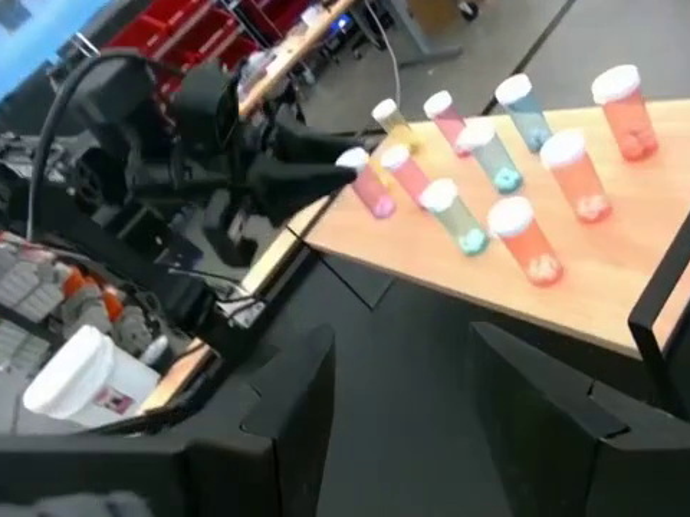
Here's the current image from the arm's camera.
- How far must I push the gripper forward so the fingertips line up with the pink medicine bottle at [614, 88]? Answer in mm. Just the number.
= 212
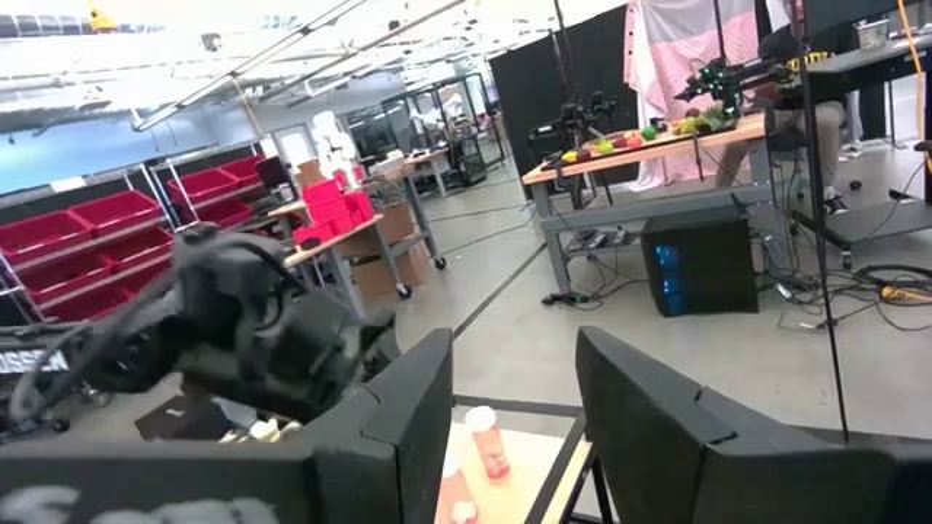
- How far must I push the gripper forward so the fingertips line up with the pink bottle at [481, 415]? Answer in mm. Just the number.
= 238
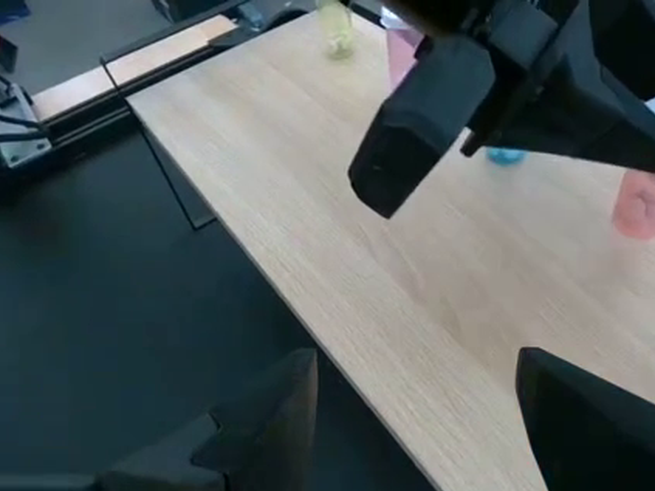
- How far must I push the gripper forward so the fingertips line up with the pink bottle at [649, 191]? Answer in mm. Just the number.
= 126
